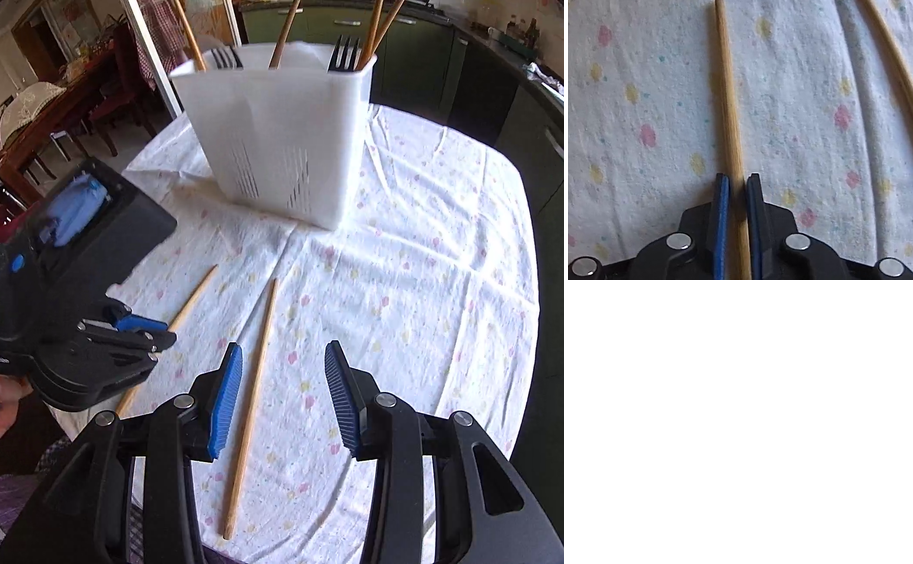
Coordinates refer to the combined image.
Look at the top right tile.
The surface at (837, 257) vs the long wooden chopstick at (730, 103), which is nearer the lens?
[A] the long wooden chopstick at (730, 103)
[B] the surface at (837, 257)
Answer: [B] the surface at (837, 257)
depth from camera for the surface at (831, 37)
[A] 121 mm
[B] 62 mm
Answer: [A] 121 mm
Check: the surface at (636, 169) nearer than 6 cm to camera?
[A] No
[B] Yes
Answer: [A] No
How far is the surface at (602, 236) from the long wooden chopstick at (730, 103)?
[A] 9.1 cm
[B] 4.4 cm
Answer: [A] 9.1 cm
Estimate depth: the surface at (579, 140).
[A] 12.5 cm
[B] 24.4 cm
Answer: [A] 12.5 cm
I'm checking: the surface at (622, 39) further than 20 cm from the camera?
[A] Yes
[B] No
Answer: [B] No
